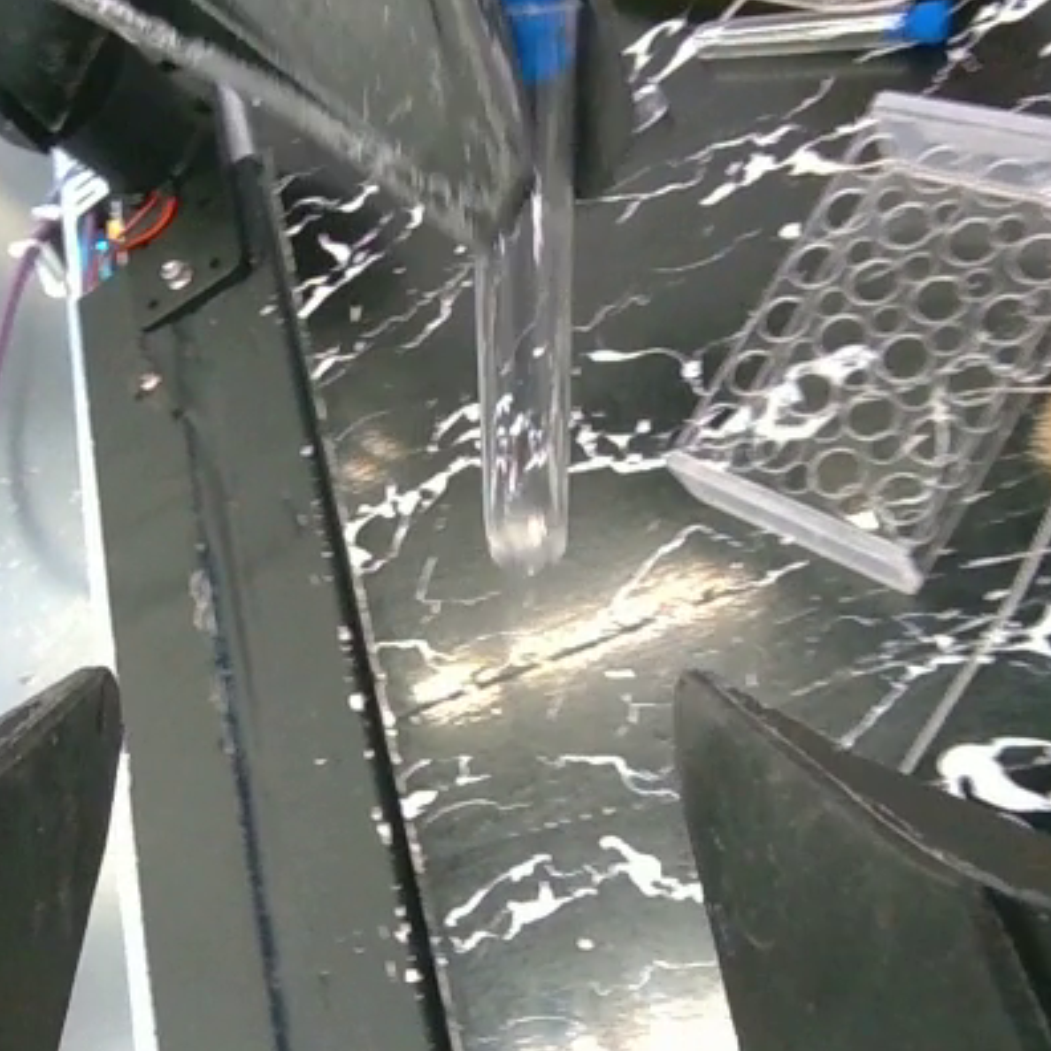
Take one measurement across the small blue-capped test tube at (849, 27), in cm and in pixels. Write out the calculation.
Physical size ≈ 9.1 cm
Edges: (693, 38), (950, 21)
Apparent size = √((950 − 693)² + (38 − 21)²) = 258 px
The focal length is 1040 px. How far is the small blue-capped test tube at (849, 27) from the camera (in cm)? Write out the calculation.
Distance from the camera = focal length × physical size / apparent size = 1040 × 9.1 / 258 = 36.7 cm
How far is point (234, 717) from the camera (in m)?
0.420
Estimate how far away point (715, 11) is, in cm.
39.6
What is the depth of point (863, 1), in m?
0.352
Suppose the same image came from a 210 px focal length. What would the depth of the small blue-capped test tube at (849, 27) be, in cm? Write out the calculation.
Distance from the camera = focal length × physical size / apparent size = 210 × 9.1 / 258 = 7.4 cm
